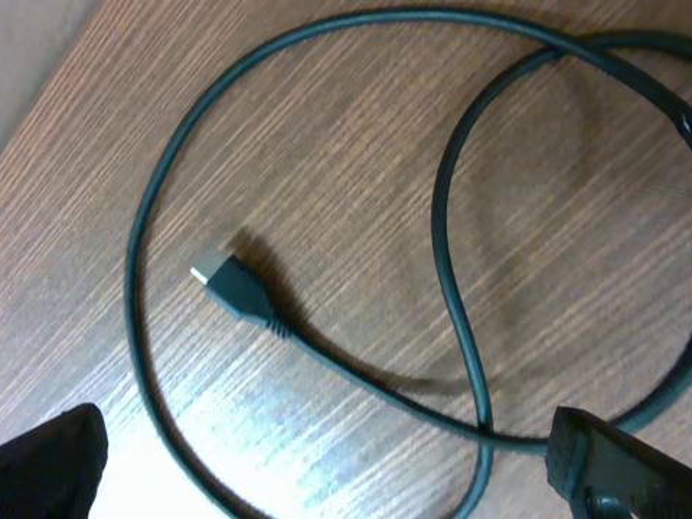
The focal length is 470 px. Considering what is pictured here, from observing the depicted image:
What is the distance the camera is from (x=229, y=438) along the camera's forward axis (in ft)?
0.699

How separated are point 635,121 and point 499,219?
57mm

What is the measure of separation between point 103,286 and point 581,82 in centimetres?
22.8

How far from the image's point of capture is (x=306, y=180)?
200 mm

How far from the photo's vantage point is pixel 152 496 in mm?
225

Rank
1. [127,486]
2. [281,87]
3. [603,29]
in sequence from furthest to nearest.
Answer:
1. [127,486]
2. [281,87]
3. [603,29]

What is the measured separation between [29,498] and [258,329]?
13.8 cm

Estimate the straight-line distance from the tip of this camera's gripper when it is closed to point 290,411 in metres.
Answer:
0.117

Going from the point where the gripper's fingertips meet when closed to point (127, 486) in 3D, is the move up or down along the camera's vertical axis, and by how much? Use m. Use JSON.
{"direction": "down", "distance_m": 0.079}

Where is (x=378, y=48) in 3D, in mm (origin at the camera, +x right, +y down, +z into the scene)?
(13, -86, 190)

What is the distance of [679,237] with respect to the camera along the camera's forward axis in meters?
0.165

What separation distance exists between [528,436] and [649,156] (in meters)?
0.111

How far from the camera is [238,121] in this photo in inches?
8.16

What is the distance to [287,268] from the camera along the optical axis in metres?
0.203

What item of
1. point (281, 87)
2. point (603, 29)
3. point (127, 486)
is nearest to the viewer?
point (603, 29)

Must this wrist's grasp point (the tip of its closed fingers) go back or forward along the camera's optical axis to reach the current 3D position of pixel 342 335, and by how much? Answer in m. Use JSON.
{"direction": "forward", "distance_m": 0.103}

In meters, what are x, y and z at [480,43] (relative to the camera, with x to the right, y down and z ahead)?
(0.052, -0.083, 0.180)

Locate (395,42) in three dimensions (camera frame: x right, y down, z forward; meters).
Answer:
(0.020, -0.088, 0.188)

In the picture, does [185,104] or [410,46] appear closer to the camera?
[410,46]

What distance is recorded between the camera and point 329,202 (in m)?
0.197

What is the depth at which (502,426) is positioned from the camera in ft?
0.597

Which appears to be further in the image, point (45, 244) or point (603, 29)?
point (45, 244)

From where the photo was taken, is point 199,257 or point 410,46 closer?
point 410,46

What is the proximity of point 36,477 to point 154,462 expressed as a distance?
0.171 m

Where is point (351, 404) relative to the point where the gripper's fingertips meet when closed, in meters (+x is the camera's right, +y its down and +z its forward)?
(0.005, 0.027, 0.103)

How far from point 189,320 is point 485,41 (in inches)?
6.82

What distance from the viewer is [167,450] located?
0.220 m
